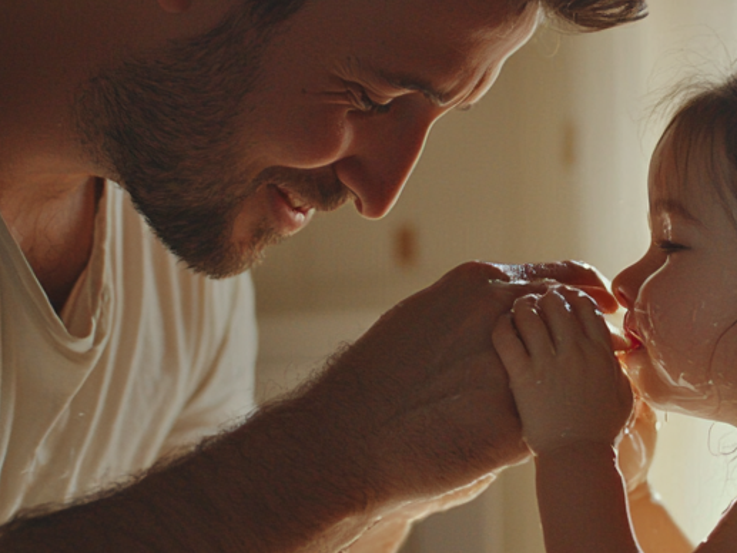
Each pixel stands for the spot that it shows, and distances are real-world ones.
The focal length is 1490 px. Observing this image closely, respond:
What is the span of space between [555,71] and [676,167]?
79cm

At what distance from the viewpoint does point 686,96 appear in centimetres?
108

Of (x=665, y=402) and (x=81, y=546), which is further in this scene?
(x=665, y=402)

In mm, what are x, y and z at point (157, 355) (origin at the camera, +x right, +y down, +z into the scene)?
(-190, 73, 1383)

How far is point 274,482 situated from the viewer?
2.81 feet

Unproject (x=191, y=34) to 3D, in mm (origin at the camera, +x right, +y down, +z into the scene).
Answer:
(-132, -183, 1160)

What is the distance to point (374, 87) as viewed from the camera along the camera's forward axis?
1.13 meters

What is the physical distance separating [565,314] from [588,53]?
3.05 feet

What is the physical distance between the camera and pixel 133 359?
1333mm

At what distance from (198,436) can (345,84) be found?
428 mm

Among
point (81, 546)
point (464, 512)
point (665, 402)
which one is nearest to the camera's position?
point (81, 546)

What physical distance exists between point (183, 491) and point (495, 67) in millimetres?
478

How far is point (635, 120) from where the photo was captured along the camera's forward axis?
180 centimetres

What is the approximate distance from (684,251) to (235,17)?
0.39 metres

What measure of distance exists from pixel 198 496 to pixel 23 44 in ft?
1.54

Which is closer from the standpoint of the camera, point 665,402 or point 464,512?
point 665,402

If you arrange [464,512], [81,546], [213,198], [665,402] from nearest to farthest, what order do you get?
[81,546]
[665,402]
[213,198]
[464,512]

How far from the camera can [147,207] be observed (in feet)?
3.95

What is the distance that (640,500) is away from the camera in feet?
3.59

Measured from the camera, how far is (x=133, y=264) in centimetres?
137

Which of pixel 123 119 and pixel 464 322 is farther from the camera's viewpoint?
pixel 123 119

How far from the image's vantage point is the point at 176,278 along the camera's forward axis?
1.43 m

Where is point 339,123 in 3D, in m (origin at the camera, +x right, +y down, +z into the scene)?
(-0.02, -0.12, 1.15)
